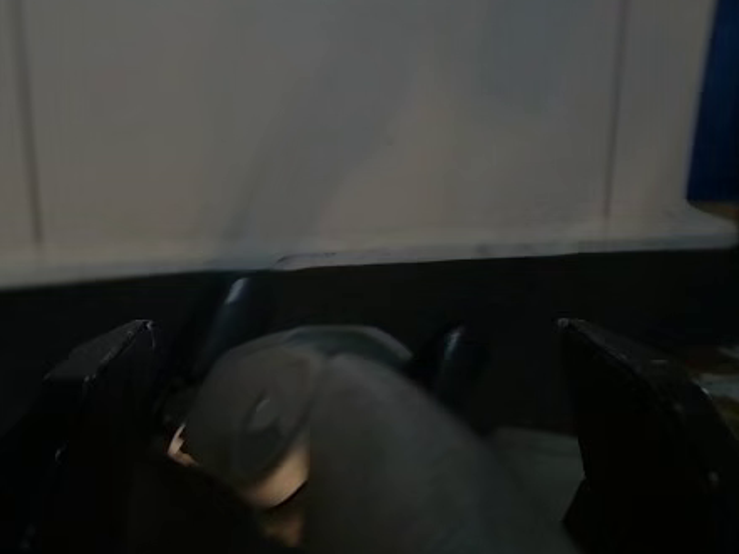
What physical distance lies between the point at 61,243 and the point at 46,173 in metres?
0.061

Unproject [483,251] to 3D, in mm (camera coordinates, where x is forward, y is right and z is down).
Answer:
(708, 114, -26)

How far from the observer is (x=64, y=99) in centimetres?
55.9

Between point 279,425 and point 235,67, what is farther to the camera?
point 235,67

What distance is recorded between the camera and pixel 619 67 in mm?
722

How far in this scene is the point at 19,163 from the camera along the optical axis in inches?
21.85

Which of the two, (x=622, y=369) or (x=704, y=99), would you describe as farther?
(x=704, y=99)

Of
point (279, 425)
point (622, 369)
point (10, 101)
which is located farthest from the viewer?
point (10, 101)

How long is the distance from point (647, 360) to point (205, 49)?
1.845ft

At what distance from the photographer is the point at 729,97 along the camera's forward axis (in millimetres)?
770

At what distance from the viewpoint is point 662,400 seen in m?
0.084

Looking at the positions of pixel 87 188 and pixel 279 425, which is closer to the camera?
pixel 279 425

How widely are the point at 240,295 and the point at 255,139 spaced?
142mm

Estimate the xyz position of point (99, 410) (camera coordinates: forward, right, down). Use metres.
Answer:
(0.083, -0.033, 0.017)

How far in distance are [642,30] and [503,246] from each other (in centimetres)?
26.1

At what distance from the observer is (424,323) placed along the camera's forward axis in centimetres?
69.9

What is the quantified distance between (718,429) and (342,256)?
0.584m

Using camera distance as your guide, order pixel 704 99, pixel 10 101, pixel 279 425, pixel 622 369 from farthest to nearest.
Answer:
pixel 704 99 > pixel 10 101 > pixel 279 425 > pixel 622 369

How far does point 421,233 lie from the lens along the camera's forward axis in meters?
0.683

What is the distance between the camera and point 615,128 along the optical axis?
732 millimetres

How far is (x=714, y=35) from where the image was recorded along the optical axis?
75.3 cm

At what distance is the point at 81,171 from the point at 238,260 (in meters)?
0.157

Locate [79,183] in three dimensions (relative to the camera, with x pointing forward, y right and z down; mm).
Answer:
(573, -249, -81)
